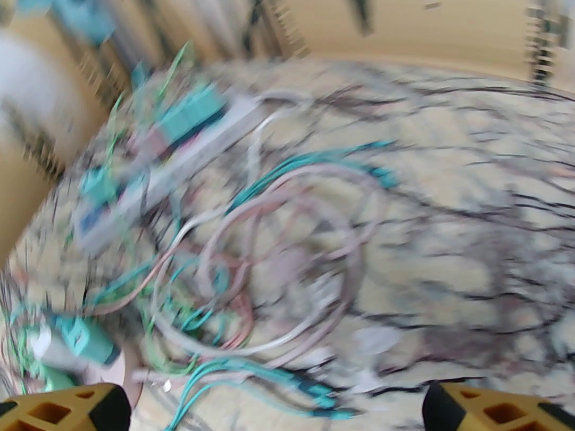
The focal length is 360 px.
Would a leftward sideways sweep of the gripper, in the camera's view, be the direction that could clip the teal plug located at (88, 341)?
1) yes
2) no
1
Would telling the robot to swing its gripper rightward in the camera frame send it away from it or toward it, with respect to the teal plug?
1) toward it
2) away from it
2
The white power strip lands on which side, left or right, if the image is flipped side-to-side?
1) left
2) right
2
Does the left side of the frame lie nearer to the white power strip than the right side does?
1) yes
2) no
1
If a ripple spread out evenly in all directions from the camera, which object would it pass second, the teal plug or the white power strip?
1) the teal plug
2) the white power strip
2
